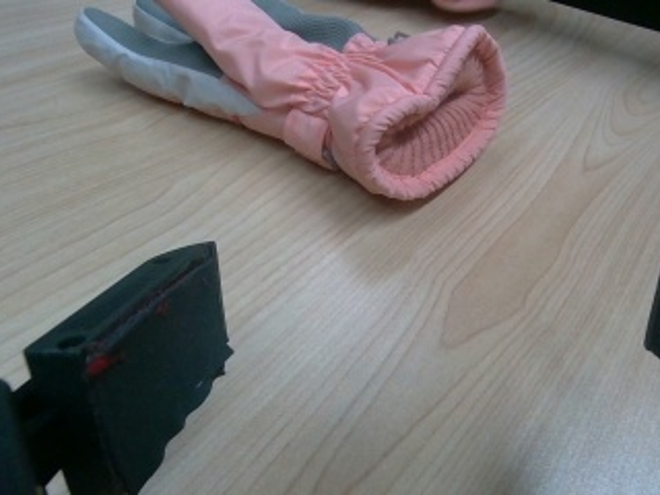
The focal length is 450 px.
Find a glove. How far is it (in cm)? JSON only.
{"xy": [386, 110], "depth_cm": 16.2}
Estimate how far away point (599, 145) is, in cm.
23.3
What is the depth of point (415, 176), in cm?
18.5
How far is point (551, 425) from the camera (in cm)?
12.5
